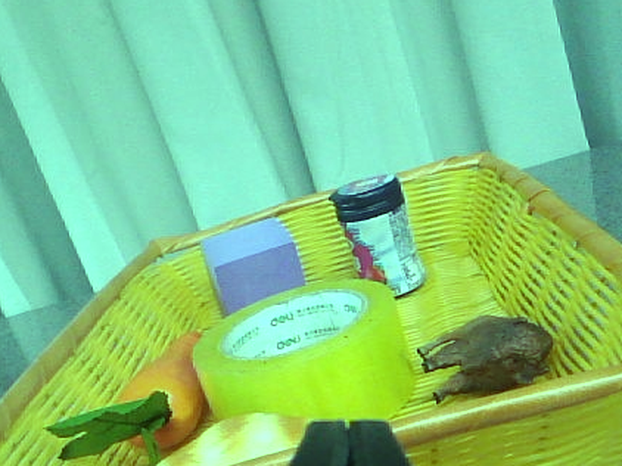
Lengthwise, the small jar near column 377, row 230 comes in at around 8.1 cm.
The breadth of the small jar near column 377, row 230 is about 4.2 cm.
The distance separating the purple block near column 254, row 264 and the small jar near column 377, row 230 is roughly 8.5 cm.
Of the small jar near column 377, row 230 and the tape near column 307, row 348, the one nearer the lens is the tape.
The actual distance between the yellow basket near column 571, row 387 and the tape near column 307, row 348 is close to 15.4 cm.
